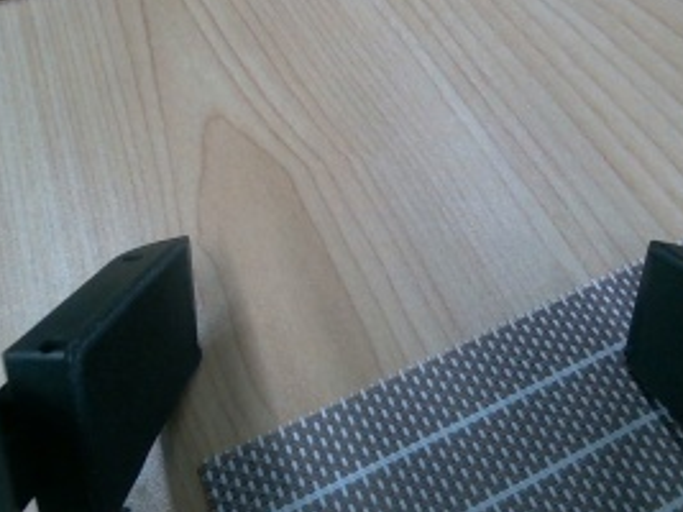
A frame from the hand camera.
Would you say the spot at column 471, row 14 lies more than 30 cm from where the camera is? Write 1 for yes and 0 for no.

0

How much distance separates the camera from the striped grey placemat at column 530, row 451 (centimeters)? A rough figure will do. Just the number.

9

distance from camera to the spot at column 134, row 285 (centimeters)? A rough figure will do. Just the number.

7

